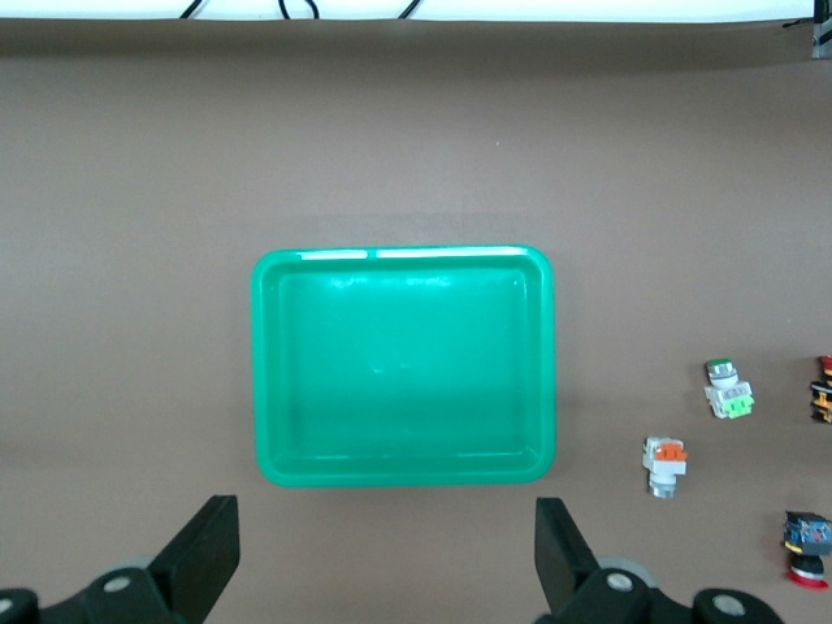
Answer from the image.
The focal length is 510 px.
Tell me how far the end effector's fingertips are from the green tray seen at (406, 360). 41.8 centimetres
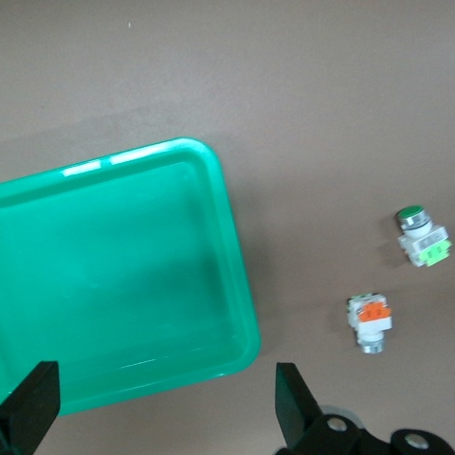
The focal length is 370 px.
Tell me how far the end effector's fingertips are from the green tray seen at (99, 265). 26.3 centimetres
